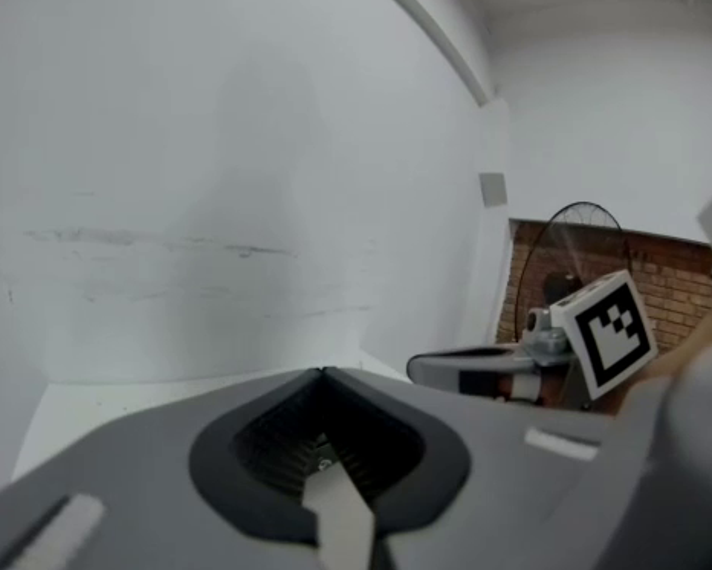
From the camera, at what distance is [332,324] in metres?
0.639

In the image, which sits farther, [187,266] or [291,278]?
[291,278]

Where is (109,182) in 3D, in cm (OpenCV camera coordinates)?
(-38.4, -15.6, 21.4)

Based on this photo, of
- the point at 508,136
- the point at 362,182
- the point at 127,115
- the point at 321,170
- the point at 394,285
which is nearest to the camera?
the point at 127,115

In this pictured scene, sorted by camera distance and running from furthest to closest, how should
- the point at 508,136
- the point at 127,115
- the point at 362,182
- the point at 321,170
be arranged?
the point at 508,136 > the point at 362,182 > the point at 321,170 > the point at 127,115

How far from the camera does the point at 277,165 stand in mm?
420

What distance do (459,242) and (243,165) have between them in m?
1.073

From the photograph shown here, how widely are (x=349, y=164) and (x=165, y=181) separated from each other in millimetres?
432

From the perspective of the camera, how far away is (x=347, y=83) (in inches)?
19.07

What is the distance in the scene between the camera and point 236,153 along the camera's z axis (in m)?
0.354

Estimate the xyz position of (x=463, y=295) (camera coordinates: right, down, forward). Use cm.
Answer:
(64.0, 7.0, 135.4)

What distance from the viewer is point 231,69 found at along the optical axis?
0.291m

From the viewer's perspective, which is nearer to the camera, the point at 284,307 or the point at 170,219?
the point at 170,219

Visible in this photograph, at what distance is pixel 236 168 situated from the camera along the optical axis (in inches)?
14.26

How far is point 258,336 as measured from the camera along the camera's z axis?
0.486 m

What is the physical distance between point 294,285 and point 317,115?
41.1 centimetres

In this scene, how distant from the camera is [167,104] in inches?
9.40

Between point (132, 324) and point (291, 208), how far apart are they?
0.394m

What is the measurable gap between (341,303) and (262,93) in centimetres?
54.8

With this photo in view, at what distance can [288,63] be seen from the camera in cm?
36.3

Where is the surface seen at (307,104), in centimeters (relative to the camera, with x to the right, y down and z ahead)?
(-9.6, -41.3, 42.7)

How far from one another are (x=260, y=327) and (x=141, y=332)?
245mm

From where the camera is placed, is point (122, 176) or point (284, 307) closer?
point (122, 176)
